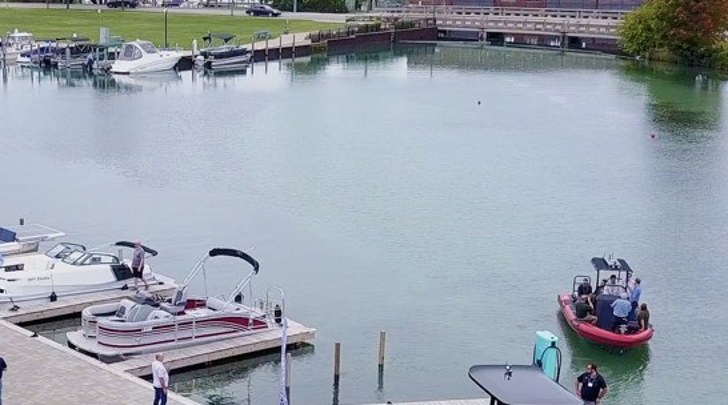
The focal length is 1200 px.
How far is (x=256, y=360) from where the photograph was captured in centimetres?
3111

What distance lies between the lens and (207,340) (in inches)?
1207

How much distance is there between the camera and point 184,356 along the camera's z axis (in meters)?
29.8

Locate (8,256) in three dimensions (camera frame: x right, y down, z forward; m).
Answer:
(-11.18, 1.69, 37.17)

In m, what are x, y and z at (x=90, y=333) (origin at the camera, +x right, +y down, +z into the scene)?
(-7.03, 3.37, 30.36)

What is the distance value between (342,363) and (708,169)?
3572 cm

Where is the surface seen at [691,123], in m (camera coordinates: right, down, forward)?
(20.77, -5.03, 77.56)

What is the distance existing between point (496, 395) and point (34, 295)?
50.5 ft

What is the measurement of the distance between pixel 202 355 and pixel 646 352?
41.2ft

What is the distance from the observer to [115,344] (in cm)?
2952

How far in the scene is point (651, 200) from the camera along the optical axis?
54059 millimetres

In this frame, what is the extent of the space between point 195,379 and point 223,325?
5.63ft

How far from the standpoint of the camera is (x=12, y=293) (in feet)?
108

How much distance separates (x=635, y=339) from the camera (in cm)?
3305

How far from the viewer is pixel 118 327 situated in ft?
96.6

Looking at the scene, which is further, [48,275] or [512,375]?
[48,275]

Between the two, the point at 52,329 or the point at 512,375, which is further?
the point at 52,329

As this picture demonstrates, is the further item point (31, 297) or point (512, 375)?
point (31, 297)

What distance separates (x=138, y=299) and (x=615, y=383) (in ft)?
41.7

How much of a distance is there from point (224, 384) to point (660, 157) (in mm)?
40686

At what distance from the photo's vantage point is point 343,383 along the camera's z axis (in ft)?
99.7
